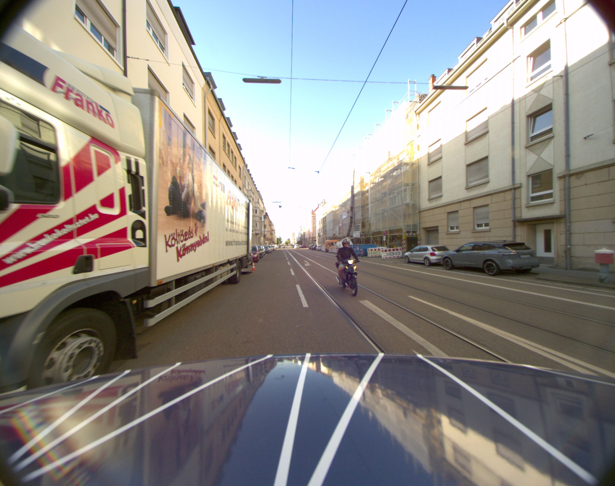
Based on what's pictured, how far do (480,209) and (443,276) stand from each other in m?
7.70

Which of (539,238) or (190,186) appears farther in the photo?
(539,238)

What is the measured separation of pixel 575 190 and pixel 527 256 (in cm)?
418

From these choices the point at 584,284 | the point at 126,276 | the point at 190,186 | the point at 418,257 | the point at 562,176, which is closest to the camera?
the point at 126,276

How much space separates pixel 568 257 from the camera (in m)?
10.3

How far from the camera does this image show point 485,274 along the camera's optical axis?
11.1 m

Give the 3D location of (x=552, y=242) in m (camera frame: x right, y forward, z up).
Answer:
(12.77, 11.34, 0.17)

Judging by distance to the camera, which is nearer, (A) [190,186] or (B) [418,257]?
(A) [190,186]

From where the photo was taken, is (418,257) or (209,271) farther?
(418,257)

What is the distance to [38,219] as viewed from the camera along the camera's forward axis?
203 cm

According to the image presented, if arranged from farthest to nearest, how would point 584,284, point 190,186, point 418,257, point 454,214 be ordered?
1. point 454,214
2. point 418,257
3. point 584,284
4. point 190,186

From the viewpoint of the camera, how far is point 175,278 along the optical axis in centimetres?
391

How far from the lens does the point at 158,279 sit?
3366mm

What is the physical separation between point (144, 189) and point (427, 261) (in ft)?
51.6

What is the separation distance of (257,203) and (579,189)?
49229 millimetres

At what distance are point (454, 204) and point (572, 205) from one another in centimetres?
710

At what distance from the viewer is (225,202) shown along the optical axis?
693 centimetres

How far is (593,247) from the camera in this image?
949 centimetres

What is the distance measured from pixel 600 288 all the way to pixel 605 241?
375cm

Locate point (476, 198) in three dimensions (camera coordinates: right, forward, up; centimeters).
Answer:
(1169, 1507, 325)

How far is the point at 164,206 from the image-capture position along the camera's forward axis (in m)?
3.49

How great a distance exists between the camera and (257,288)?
8.71m

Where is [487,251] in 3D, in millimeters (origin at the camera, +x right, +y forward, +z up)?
(8619, 10403, -284)
